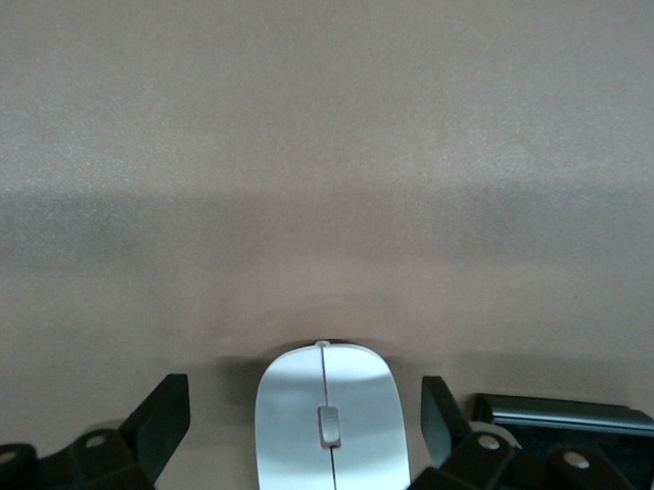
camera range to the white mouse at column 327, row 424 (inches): 5.7
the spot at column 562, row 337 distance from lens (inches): 6.4
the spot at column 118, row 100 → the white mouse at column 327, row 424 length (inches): 5.6
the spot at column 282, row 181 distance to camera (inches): 5.9
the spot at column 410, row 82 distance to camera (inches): 5.8
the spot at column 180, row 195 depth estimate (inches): 5.9
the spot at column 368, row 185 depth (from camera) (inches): 6.0
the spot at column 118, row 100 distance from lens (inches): 5.7
